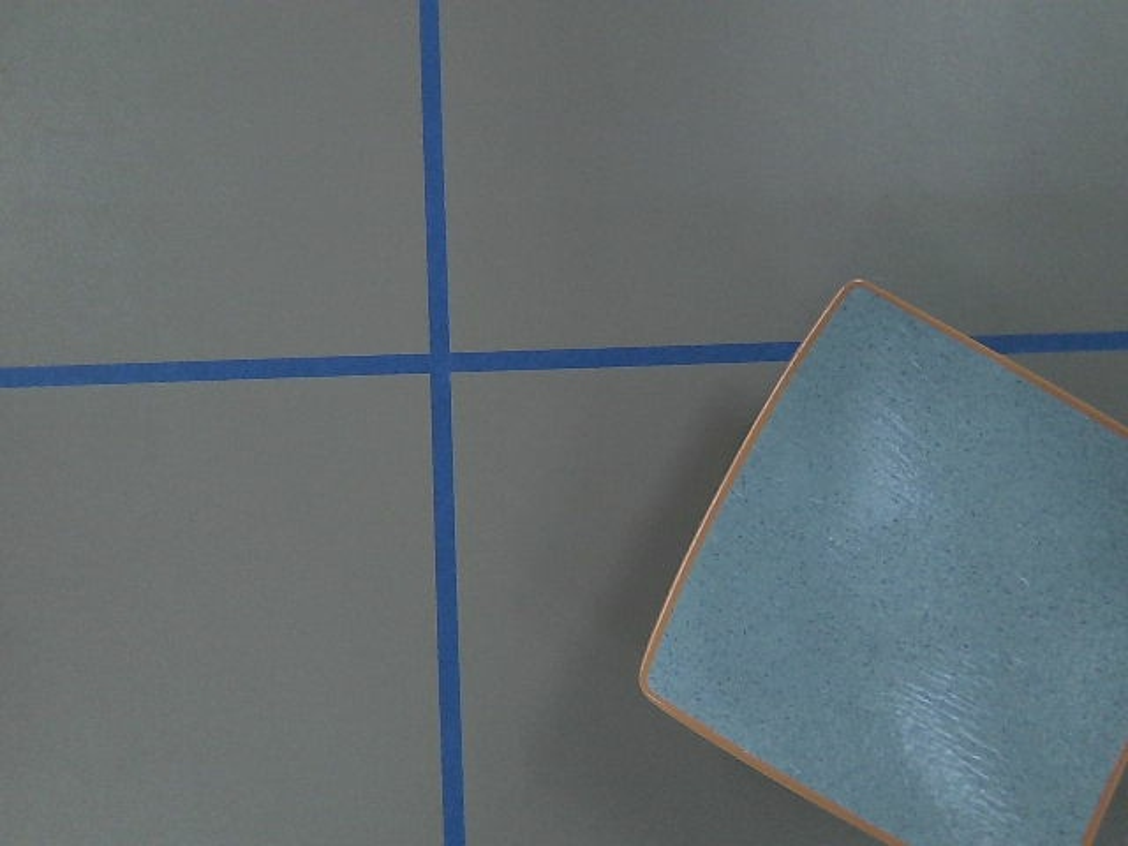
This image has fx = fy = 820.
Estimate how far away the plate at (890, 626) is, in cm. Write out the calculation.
Actual size: about 21.3 cm
Opposite edges: (826, 808), (1057, 389)
Apparent size = sqrt((1057 - 826)^2 + (808 - 389)^2) = 478 px
Distance = focal length * actual size / apparent size = 820 * 21.3 / 478 = 36.5 cm
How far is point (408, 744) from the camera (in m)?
0.40
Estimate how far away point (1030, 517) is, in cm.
37.6
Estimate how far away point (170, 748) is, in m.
0.39
